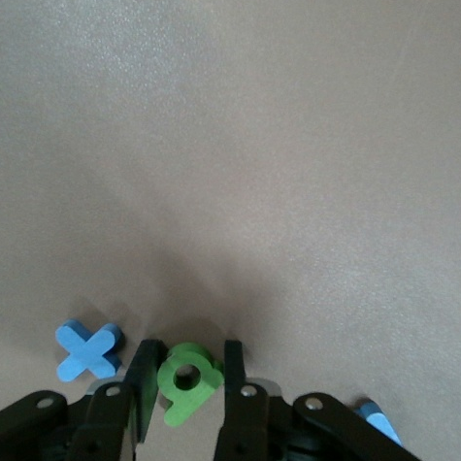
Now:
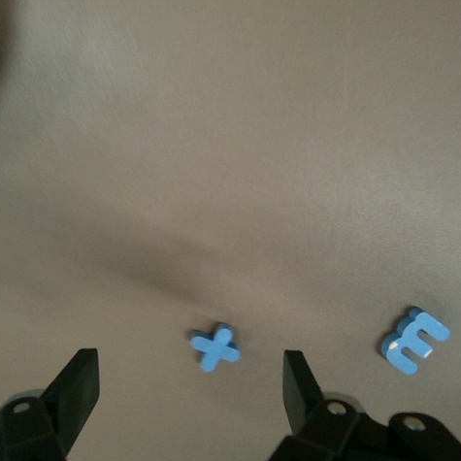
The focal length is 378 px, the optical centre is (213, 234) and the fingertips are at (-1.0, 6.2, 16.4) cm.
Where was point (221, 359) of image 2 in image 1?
[88, 371]
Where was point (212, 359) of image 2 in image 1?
[75, 366]
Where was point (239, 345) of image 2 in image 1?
[119, 361]
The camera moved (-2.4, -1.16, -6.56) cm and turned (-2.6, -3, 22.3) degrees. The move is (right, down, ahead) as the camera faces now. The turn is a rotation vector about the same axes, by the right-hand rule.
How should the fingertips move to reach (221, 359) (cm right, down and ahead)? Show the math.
Match in image 1: (88, 371)
Lens distortion: small
With the camera's turn undone = (88, 371) rotated by (2.6, 3, -22.3) degrees = (167, 383)
Parallax in x = 167 - 221 = -54 px
Pixels from centre = 167 - 213 = -46 px
Depth = (focal length * move right - pixels from centre * move ahead) / parallax = (378 * (-2.4) - (-46) * (-6.56)) / (-54) = (-907.2 - 301.76) / (-54) = -1208.96 / (-54) = 22.4 cm
Right of the camera = (x - centre x) * depth / focal length = (221 - 213) * 22.4 / 378 = 0.5 cm
Down from the camera = (y - centre y) * depth / focal length = (359 - 234) * 22.4 / 378 = 7.4 cm
Offset = (right, down, depth) - fingertips = (0.5, 7.4, 22.4) - (-1.0, 6.2, 16.4) = (1.5, 1.2, 6.0) cm
Would the fingertips close on that exact spot? no
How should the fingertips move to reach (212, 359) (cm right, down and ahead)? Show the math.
Match in image 1: (75, 366)
Lens distortion: small
With the camera's turn undone = (75, 366) rotated by (2.6, 3, -22.3) degrees = (154, 383)
Parallax in x = 154 - 212 = -58 px
Pixels from centre = 154 - 213 = -59 px
Depth = (focal length * move right - pixels from centre * move ahead) / parallax = (378 * (-2.4) - (-59) * (-6.56)) / (-58) = (-907.2 - 387.04) / (-58) = -1294.24 / (-58) = 22.3 cm
Right of the camera = (x - centre x) * depth / focal length = (212 - 213) * 22.3 / 378 = -0.1 cm
Down from the camera = (y - centre y) * depth / focal length = (359 - 234) * 22.3 / 378 = 7.4 cm
Offset = (right, down, depth) - fingertips = (-0.1, 7.4, 22.3) - (-1.0, 6.2, 16.4) = (0.9, 1.2, 5.9) cm
Would the fingertips close on that exact spot? no
